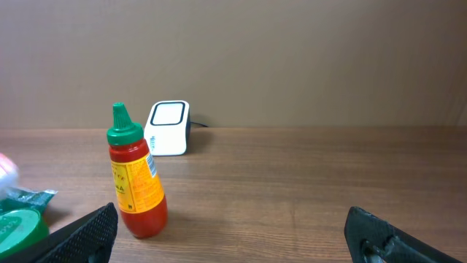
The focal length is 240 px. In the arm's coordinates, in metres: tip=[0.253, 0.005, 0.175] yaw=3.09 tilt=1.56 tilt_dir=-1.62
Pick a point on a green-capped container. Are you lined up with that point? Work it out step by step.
Green-capped container: at (23, 226)
Where the gripper would land if lowered straight down: below the picture
Gap right in the picture ~ -0.215 m
Gap up in the picture ~ 0.102 m
Picture right, in the arm's axes = (cos(yaw), sin(yaw)) = (cos(3.09), sin(3.09)) = (-0.999, 0.052)
Picture up, in the arm's axes = (-sin(yaw), cos(yaw)) = (-0.052, -0.999)
Move = gap right * picture right + gap up * picture up = -0.215 * (-0.999, 0.052) + 0.102 * (-0.052, -0.999) = (0.209, -0.113) m
Goal = tip + move = (0.253, 0.005) + (0.209, -0.113) = (0.462, -0.108) m
Distance to move = sqrt(0.209**2 + (-0.113)**2) = 0.238 m
Lined up (within 0.02 m)? 0.238 >= 0.02, so no
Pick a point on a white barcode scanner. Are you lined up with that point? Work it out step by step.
White barcode scanner: at (168, 124)
Where the gripper would land if lowered straight down: below the picture
Gap right in the picture ~ -0.144 m
Gap up in the picture ~ 0.400 m
Picture right, in the arm's axes = (cos(yaw), sin(yaw)) = (cos(3.09), sin(3.09)) = (-0.999, 0.052)
Picture up, in the arm's axes = (-sin(yaw), cos(yaw)) = (-0.052, -0.999)
Move = gap right * picture right + gap up * picture up = -0.144 * (-0.999, 0.052) + 0.400 * (-0.052, -0.999) = (0.123, -0.407) m
Goal = tip + move = (0.253, 0.005) + (0.123, -0.407) = (0.376, -0.402) m
Distance to move = sqrt(0.123**2 + (-0.407)**2) = 0.425 m
Lined up (within 0.02 m)? 0.425 >= 0.02, so no
